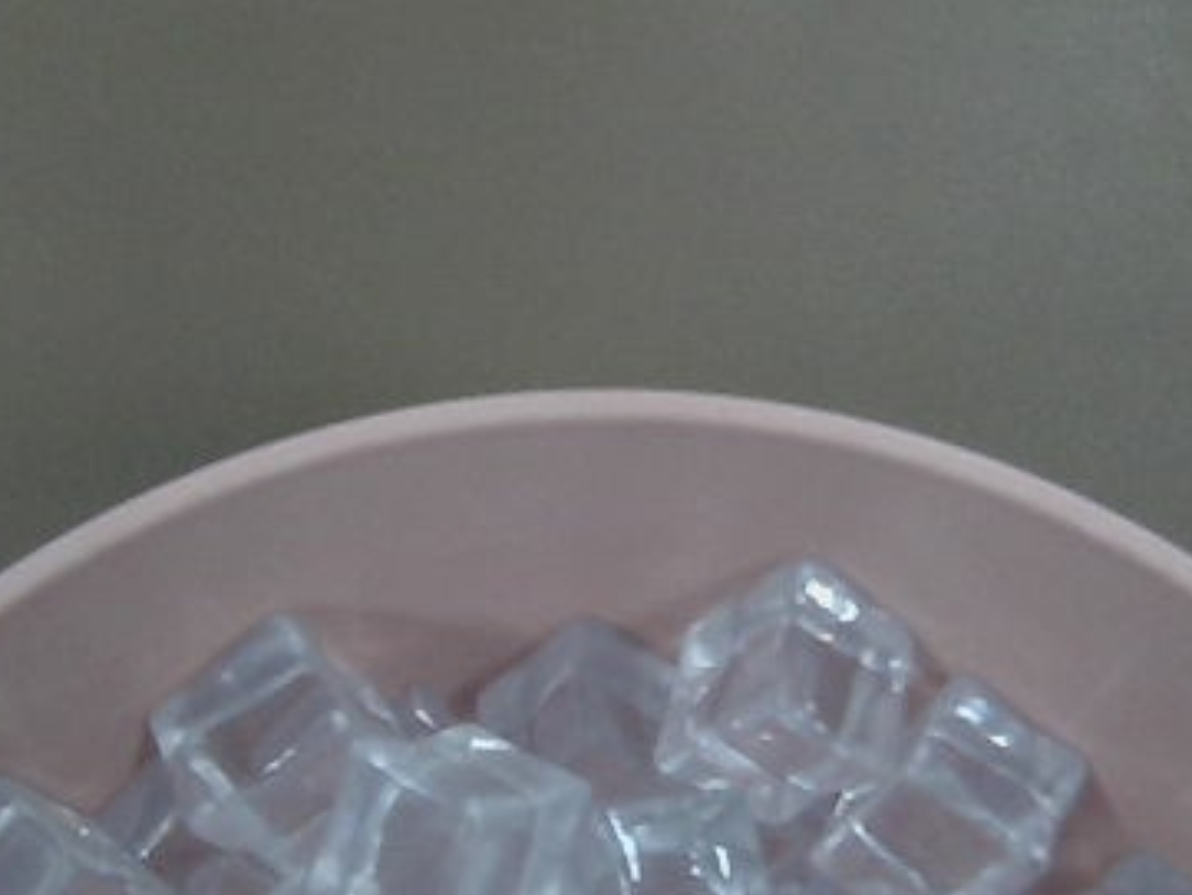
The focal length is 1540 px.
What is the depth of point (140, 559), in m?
0.155
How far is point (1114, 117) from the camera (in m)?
0.292
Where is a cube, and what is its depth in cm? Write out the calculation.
Location: (800, 672)
Endpoints: (684, 639), (900, 747)
Span in the image = √((900 - 684)² + (747 - 639)²) = 241 px
Actual span ≈ 2.9 cm
Distance = focal length · actual span / span in the image = 1540 · 2.9 / 241 = 18.5 cm
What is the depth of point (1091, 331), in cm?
27.7
